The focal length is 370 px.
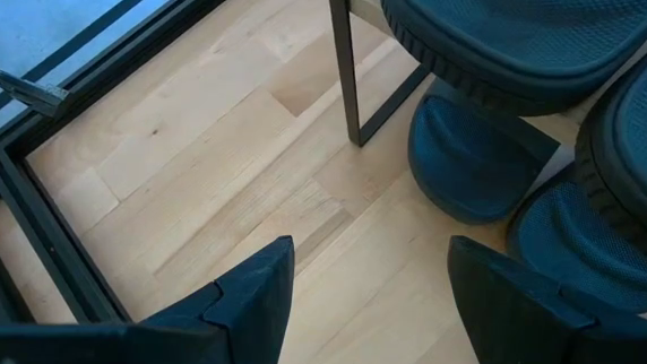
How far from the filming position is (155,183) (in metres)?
0.29

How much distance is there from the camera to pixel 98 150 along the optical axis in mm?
309

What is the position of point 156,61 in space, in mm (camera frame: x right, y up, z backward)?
(-150, 108, -330)

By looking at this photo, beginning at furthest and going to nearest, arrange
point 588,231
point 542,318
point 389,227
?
1. point 389,227
2. point 588,231
3. point 542,318

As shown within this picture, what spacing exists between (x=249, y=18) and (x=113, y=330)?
34.0cm

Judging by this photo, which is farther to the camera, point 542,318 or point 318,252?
point 318,252

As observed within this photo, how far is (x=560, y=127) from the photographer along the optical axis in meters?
0.12

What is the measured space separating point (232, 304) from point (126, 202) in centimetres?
26.5

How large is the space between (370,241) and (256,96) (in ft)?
0.50

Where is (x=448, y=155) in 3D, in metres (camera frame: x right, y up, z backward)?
(0.082, 0.017, -0.238)

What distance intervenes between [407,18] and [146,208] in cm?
25.3

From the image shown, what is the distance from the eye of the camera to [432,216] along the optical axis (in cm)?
25.5

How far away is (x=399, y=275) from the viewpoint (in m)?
0.24

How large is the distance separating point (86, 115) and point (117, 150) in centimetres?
5.0

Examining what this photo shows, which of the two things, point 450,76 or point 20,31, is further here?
point 20,31

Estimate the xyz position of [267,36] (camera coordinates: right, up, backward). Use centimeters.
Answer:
(-4.9, 12.7, -32.3)

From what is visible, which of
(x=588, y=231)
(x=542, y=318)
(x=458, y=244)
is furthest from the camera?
(x=588, y=231)

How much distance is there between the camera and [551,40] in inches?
3.85

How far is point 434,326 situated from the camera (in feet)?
0.76

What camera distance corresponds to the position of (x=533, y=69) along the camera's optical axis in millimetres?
96

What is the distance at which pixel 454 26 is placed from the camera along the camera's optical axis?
3.83 inches

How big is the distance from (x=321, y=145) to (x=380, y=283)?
0.11 metres
